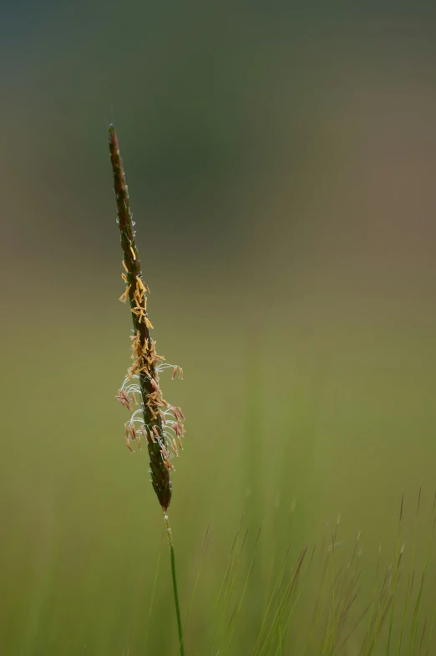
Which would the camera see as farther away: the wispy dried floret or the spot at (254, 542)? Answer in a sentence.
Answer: I'd go with the spot at (254, 542).
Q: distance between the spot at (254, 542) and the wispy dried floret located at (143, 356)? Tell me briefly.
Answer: Roughly 88 mm in a straight line.
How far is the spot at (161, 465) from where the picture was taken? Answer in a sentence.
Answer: That's 192 mm.
